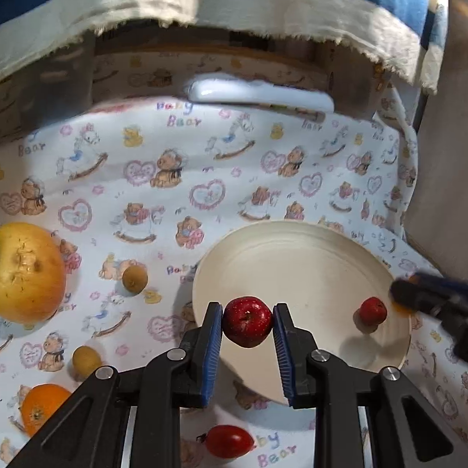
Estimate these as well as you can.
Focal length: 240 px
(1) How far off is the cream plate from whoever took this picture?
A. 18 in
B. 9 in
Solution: B. 9 in
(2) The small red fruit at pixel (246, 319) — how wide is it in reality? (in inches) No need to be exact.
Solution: 1 in.
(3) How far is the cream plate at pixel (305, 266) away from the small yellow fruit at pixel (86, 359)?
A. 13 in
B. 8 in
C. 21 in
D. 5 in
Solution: B. 8 in
